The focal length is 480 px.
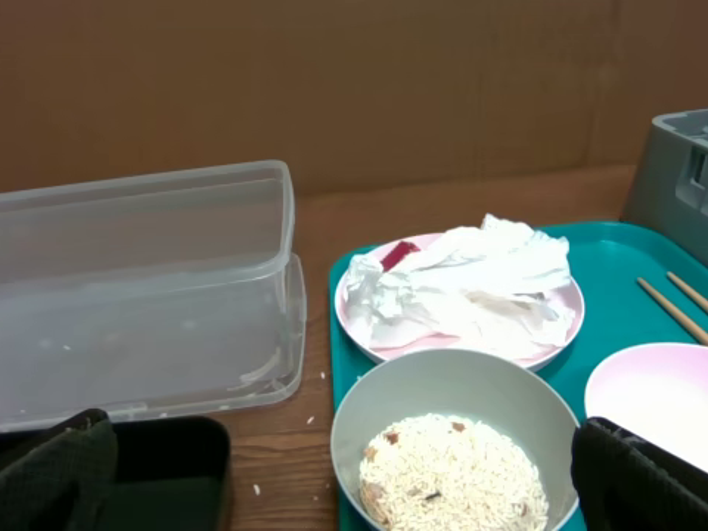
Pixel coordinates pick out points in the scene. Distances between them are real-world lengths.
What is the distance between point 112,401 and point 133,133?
37.7 centimetres

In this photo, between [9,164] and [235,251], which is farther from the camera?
[9,164]

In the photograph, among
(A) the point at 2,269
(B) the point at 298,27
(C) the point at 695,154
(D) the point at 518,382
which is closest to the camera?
(D) the point at 518,382

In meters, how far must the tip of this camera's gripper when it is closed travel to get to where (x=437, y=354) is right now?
0.187

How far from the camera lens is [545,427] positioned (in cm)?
24.6

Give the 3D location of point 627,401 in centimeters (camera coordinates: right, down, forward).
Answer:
(14.2, 7.1, 24.8)

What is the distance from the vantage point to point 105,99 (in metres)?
0.551

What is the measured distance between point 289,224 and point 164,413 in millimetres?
147

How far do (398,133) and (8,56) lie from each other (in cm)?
45.1

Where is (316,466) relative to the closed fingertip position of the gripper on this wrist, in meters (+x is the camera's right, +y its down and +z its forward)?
(-0.019, 0.082, 0.180)

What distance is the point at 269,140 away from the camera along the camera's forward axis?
583 millimetres

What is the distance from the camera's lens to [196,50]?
52.5cm

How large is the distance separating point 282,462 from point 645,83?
587 mm

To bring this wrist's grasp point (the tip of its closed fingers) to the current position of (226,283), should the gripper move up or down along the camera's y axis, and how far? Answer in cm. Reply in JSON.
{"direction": "up", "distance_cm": 2.4}

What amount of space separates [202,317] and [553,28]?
0.494 metres

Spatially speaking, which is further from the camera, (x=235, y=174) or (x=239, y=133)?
(x=239, y=133)

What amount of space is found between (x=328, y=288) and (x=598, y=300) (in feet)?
0.729

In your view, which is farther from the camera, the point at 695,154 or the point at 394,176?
the point at 394,176

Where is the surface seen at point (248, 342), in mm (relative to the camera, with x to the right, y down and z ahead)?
(-67, 49, 304)

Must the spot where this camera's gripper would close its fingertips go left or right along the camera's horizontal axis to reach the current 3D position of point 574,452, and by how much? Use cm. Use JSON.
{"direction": "right", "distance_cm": 4.7}

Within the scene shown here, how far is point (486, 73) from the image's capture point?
55.2cm

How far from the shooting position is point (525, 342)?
1.110 feet

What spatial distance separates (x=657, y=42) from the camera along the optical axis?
1.788 ft

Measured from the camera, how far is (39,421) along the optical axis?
1.031 ft

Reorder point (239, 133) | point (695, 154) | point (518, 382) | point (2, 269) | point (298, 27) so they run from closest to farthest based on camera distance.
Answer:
point (518, 382) → point (695, 154) → point (2, 269) → point (298, 27) → point (239, 133)

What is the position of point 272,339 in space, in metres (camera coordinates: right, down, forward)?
(-0.052, 0.047, 0.305)

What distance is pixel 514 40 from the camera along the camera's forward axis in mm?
535
